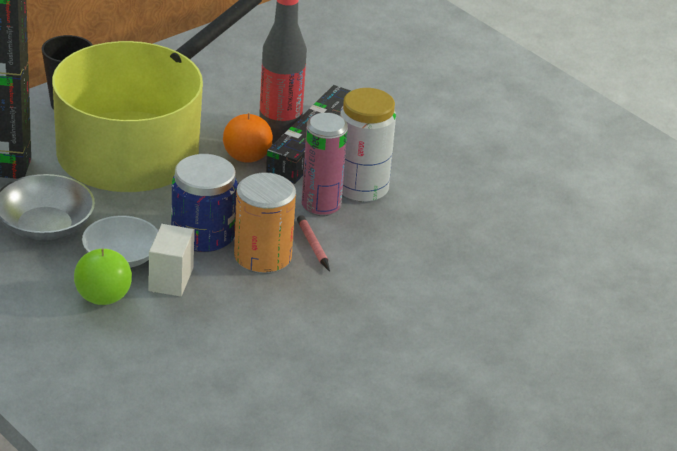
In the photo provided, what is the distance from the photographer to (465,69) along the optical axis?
2953 mm

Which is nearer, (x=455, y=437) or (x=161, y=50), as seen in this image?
(x=455, y=437)

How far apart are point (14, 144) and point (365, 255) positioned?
488 mm

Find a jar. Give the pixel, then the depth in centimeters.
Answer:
(205,200), 249.8 centimeters

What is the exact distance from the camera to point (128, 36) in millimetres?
3286

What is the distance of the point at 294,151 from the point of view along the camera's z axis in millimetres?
2677

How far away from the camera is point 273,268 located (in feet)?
8.26

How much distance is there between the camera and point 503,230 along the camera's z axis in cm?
263.1

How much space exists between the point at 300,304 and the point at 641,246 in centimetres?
47.5

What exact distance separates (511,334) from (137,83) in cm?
67.4

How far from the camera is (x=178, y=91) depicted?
9.025 feet

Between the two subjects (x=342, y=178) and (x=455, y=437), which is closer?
(x=455, y=437)

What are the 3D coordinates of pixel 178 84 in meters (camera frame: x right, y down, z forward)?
(-0.220, -0.194, 2.744)

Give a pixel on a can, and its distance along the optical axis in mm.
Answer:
(324,163), 2577 mm

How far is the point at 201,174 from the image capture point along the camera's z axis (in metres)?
2.51

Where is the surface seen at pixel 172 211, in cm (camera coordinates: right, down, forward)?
(-21.2, -1.8, 254.2)

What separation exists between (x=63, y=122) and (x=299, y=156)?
1.040 feet

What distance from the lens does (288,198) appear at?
97.27 inches

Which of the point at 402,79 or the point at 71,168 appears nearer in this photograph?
the point at 71,168
